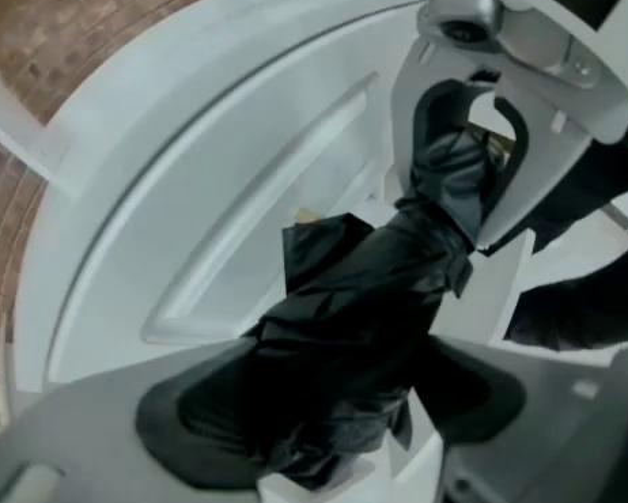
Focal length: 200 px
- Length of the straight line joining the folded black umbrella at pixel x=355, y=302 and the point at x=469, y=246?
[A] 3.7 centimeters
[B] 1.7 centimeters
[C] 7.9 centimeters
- C
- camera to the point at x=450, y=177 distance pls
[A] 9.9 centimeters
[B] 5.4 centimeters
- A
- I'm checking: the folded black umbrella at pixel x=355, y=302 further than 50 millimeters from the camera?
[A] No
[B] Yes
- B
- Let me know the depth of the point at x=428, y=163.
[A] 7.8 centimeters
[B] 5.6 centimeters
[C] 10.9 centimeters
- C
